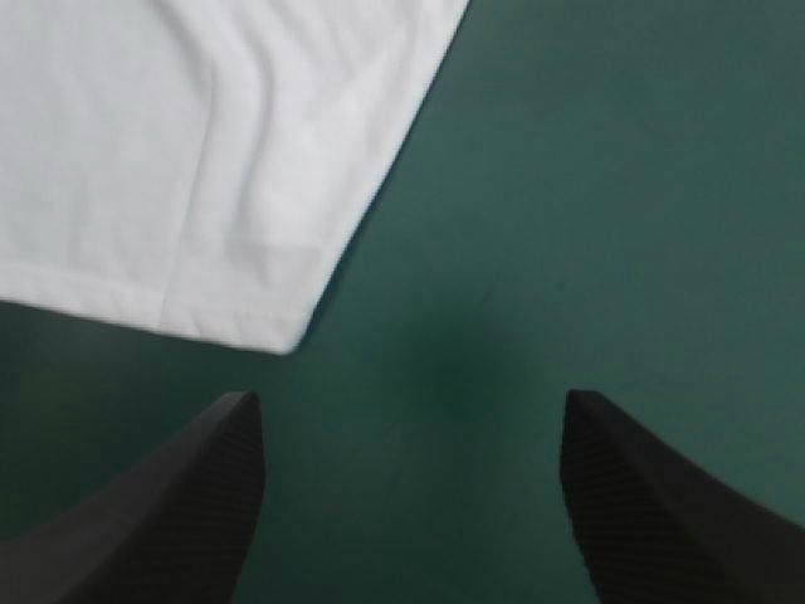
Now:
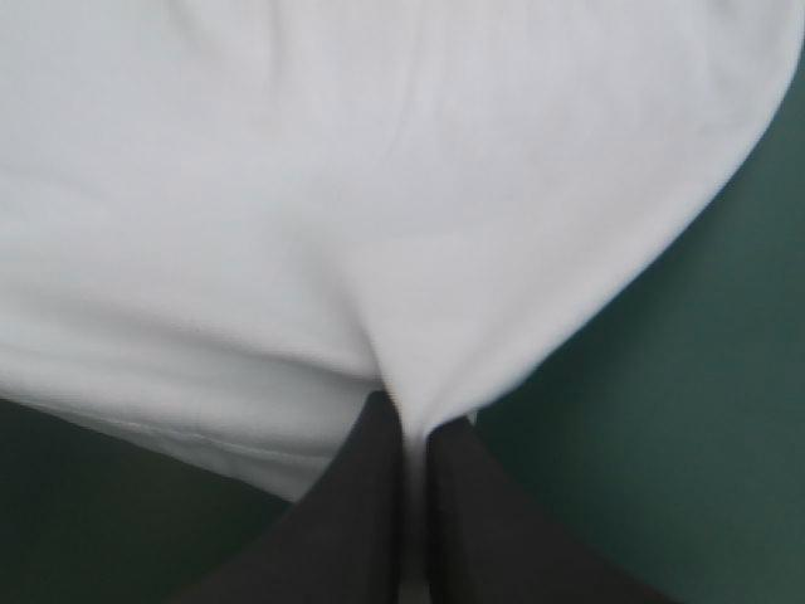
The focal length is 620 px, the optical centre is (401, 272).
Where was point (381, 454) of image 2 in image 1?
on the gripper
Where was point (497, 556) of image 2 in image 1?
on the gripper
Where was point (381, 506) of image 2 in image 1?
on the gripper
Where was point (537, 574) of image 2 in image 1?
on the gripper
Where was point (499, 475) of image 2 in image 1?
on the gripper
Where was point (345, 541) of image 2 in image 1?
on the gripper
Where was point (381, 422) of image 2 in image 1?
on the gripper
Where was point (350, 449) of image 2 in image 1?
on the gripper
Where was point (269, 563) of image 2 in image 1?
on the gripper
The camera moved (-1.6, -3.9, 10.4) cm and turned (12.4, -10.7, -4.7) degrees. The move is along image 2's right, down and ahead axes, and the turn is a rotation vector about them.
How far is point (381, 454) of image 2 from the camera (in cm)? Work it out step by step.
Same point in image 1: it moves with the camera, so can't triangulate
Estimated depth ≈ 9.2 cm
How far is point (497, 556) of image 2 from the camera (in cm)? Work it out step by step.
Same point in image 1: it moves with the camera, so can't triangulate
Estimated depth ≈ 6.8 cm
